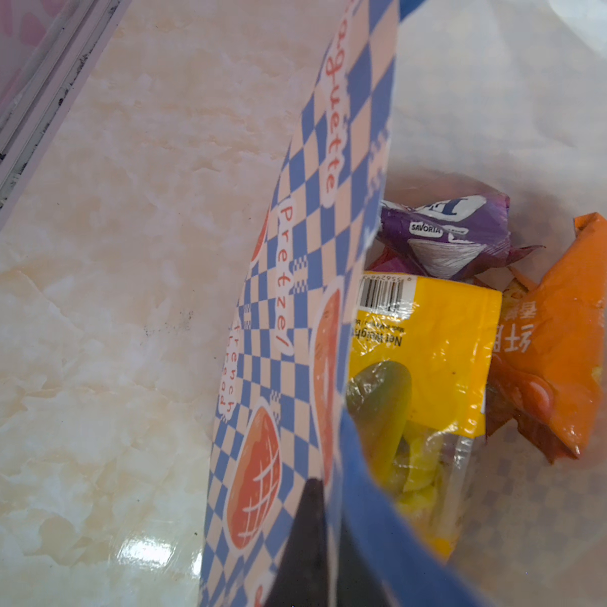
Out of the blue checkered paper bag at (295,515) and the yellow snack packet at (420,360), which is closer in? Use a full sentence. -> Of the yellow snack packet at (420,360) and the blue checkered paper bag at (295,515), the one nearer the lens is the blue checkered paper bag.
